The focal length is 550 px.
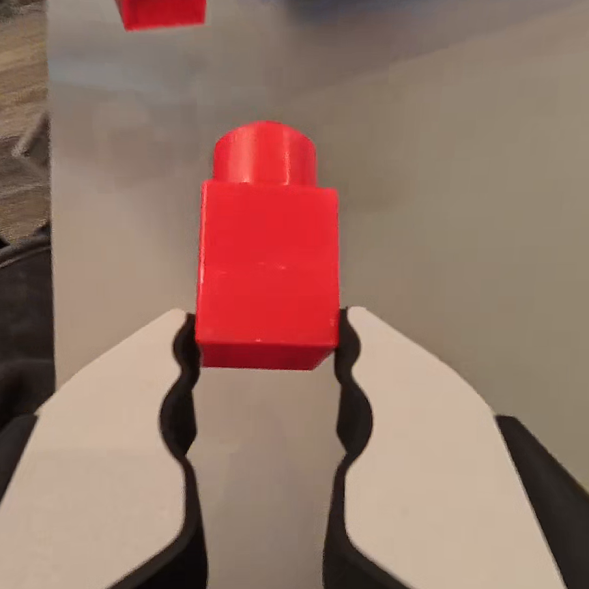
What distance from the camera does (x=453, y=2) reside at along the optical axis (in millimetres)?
360

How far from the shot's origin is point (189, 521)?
0.070 m

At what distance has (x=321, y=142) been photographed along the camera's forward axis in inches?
12.39

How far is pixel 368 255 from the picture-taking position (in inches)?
10.64
